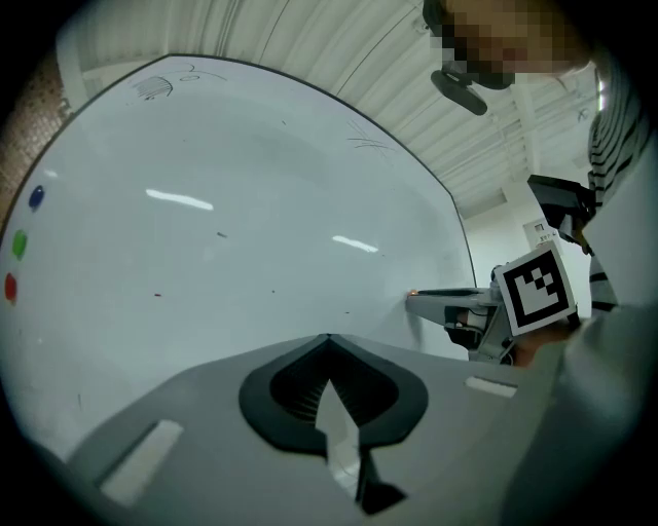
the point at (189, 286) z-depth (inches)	3.8
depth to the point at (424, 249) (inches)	11.5
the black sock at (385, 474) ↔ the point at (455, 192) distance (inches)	Not in the image.
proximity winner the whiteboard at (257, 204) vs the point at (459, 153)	whiteboard at (257, 204)
